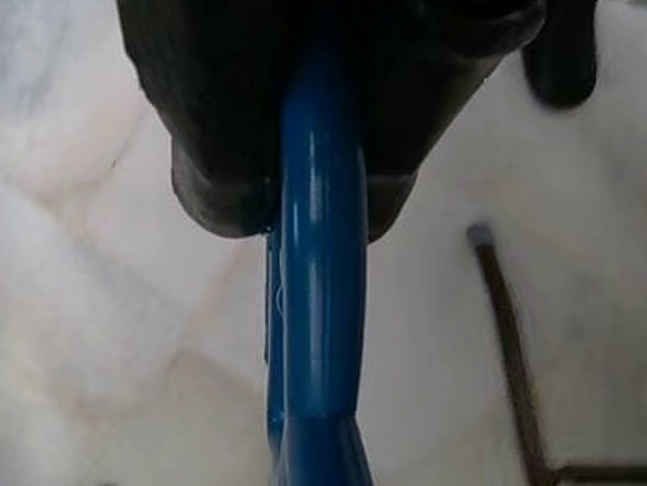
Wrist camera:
The spot at [95, 283] is at a depth of 0.622 meters.
The actual distance between the spot at [152, 219] and the spot at [42, 467] is close to 0.279 meters.
The estimated distance from the spot at [349, 234] to the spot at [103, 446] is 0.638 meters.
From the lens, the spot at [349, 234] is about 0.065 meters away.
Measured from the camera, the spot at [446, 187] is 0.631 meters away.
